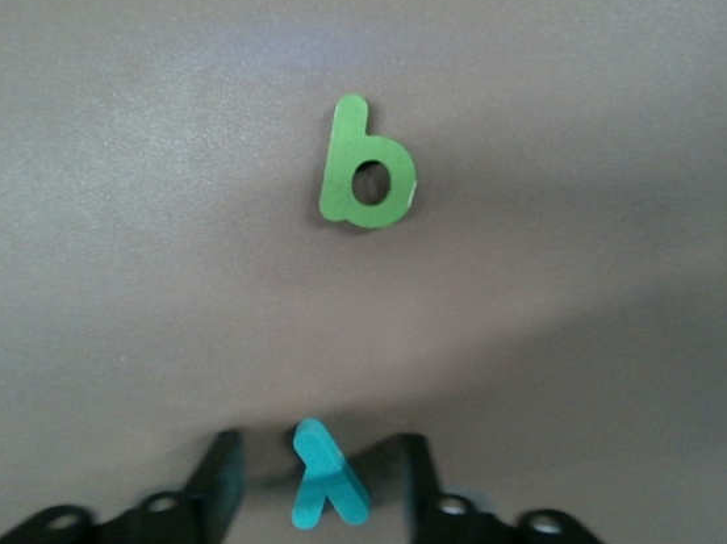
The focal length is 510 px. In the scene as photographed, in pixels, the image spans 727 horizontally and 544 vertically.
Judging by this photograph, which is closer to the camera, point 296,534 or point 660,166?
point 660,166

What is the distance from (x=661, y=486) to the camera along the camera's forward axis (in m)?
0.16

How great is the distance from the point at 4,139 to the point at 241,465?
11.7cm

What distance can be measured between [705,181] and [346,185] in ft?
0.32

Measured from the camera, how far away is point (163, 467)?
0.518 feet

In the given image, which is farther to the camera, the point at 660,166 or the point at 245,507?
the point at 245,507

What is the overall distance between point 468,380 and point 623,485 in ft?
0.20

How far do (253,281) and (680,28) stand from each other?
13.3 cm

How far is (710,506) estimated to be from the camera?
15.8 centimetres

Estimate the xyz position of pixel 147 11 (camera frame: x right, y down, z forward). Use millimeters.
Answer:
(-57, -69, 133)

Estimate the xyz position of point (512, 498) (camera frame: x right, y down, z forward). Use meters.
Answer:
(0.047, 0.071, 0.158)

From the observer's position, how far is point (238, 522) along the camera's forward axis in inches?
6.35

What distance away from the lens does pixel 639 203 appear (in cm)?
14.1

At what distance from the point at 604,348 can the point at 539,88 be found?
7.6cm

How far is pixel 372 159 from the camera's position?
0.13 metres

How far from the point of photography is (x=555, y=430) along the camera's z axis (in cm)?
15.4

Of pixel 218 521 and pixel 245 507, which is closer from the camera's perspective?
pixel 218 521

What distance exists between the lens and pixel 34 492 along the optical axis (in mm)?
160

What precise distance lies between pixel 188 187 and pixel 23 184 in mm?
48

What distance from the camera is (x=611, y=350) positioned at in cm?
14.9

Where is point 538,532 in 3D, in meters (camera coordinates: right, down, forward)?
(0.036, 0.054, 0.104)
